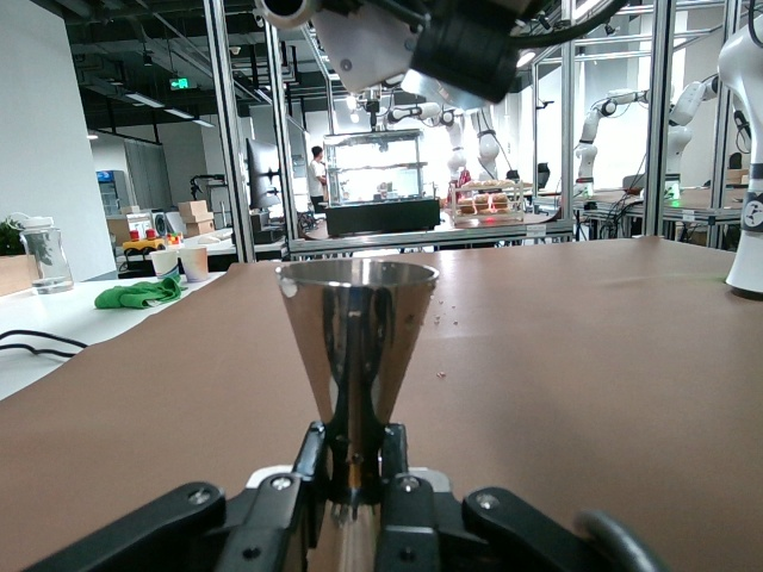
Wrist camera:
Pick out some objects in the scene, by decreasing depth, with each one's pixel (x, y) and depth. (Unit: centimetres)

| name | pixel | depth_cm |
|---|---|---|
| cardboard box | [14, 277] | 125.0 |
| paper cup | [166, 263] | 121.5 |
| paper cup | [193, 259] | 120.5 |
| clear glass pitcher | [48, 266] | 120.3 |
| green cloth | [140, 294] | 96.0 |

